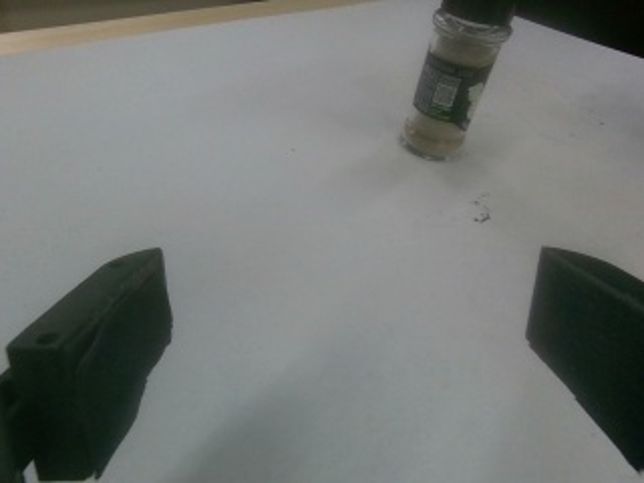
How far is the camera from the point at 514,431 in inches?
6.01

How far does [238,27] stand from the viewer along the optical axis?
0.403 meters

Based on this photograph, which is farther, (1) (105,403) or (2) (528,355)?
(2) (528,355)

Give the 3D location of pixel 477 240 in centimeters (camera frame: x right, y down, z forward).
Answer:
(7.9, 0.0, 22.6)

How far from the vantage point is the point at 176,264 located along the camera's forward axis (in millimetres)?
184

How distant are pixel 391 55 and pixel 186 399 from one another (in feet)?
1.196

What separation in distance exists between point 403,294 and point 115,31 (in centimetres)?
39.1

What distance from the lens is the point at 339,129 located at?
29.0 cm

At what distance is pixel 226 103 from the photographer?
0.293m

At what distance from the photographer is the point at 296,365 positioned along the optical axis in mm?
158

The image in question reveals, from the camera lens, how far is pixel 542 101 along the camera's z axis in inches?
14.85

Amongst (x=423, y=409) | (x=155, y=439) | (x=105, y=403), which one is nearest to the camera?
(x=105, y=403)

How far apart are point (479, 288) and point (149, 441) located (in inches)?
5.83

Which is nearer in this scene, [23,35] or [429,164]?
[429,164]

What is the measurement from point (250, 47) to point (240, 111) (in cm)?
11.6

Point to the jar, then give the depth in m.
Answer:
(453, 85), 0.244 m

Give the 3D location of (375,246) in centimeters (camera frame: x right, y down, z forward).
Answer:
(2.5, 0.2, 21.1)

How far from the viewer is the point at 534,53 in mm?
477
